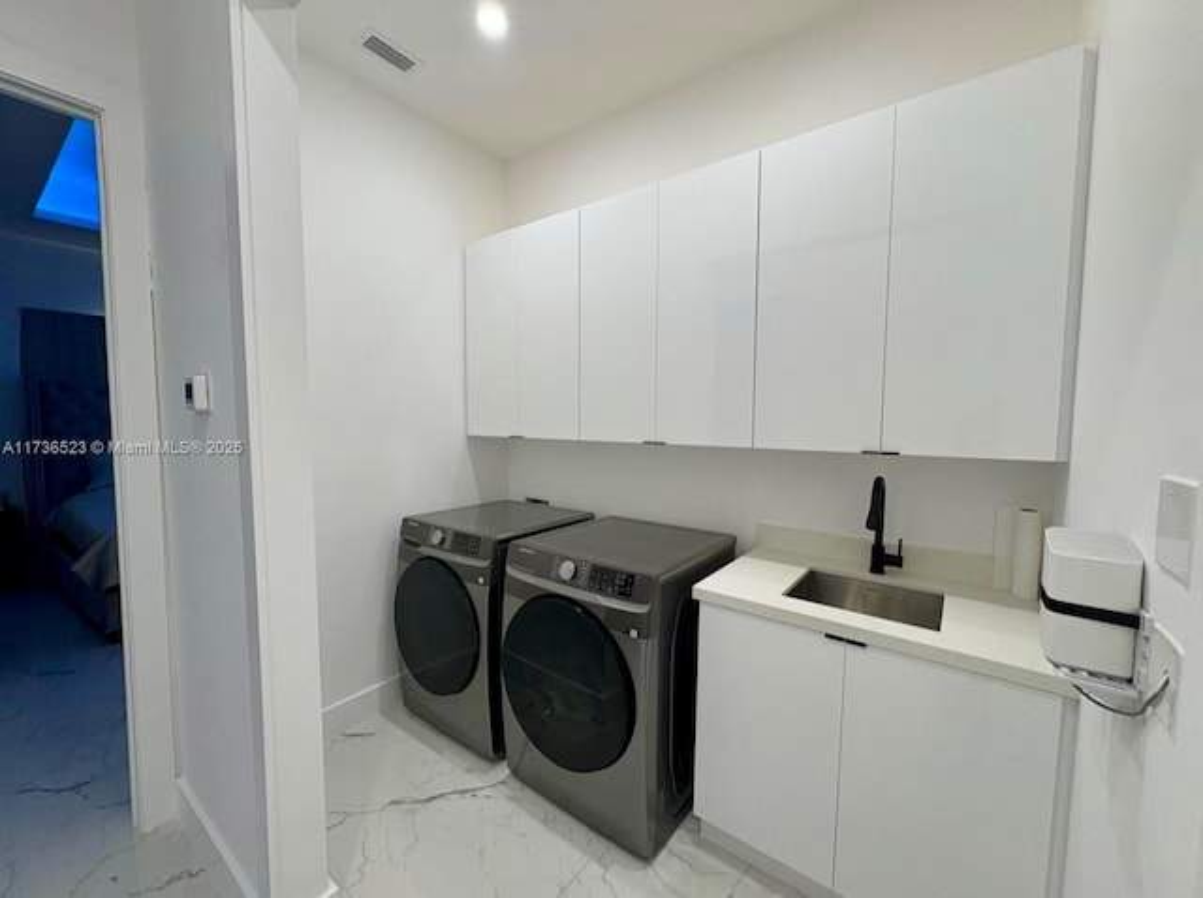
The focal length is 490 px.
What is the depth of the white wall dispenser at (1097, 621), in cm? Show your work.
Edge pixels: (1076, 527), (1119, 715)
True size ≈ 29.0 cm
Apparent size = √((1119 - 1076)² + (715 - 527)²) = 193 px
Distance from the camera = focal length × true size / apparent size = 490 × 29.0 / 193 = 73.6 cm
